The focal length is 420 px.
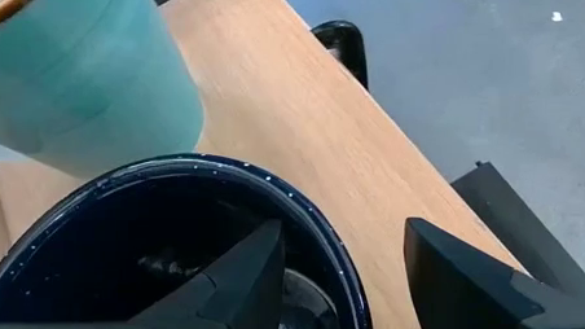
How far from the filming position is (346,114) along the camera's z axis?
0.219m

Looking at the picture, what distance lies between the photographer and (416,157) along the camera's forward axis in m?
0.199

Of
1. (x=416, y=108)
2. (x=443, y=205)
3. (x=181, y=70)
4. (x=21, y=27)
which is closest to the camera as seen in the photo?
(x=21, y=27)

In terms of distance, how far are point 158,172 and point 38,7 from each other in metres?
0.059

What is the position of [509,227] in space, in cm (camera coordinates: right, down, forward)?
(33.3, 9.6, 62.8)

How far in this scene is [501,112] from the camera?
1236mm

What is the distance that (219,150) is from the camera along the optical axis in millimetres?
223

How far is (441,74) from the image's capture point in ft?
4.385

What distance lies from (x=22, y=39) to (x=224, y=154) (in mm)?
109

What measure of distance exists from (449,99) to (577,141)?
0.375 meters

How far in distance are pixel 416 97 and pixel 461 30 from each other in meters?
0.316

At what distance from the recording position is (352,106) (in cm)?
22.0

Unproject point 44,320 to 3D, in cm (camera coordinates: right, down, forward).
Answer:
(-7.4, 4.7, 12.7)

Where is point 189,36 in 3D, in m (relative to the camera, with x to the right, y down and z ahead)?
(-0.065, -0.081, 0.268)

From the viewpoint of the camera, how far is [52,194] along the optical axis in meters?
0.413

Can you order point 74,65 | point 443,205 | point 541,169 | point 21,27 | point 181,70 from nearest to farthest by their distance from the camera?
point 21,27, point 74,65, point 443,205, point 181,70, point 541,169

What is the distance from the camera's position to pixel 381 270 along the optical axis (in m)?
0.178

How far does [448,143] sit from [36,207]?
3.571 feet

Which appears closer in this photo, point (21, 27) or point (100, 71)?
point (21, 27)

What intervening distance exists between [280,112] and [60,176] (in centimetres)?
29.8

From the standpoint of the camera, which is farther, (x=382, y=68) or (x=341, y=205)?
(x=382, y=68)

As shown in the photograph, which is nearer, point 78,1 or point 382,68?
point 78,1

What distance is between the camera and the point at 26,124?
15.9cm
